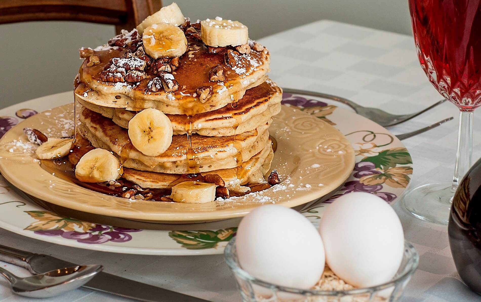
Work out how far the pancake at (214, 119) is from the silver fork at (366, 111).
As the crow flies, the pancake at (214, 119) to the silver fork at (366, 111) is 18.6 cm.
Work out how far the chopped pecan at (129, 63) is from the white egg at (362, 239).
As the crow flies, the chopped pecan at (129, 63) to the white egg at (362, 239) is 21.1 cm.
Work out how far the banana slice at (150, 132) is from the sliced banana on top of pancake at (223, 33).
As the crow flies, the banana slice at (150, 132) to the sliced banana on top of pancake at (223, 33) is 8.4 cm.
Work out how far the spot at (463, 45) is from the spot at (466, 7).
As the crow flies, the spot at (463, 45) to the spot at (466, 7) is 2.4 cm.
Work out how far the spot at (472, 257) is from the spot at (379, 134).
As the crow flies, the spot at (472, 257) to the spot at (379, 134) is 17.8 cm.
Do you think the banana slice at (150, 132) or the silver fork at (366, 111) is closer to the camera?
Between the banana slice at (150, 132) and the silver fork at (366, 111), the one that comes first in depth is the banana slice.
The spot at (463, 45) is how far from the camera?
In this image, the depth of the spot at (463, 45) is roughly 46.5 cm.
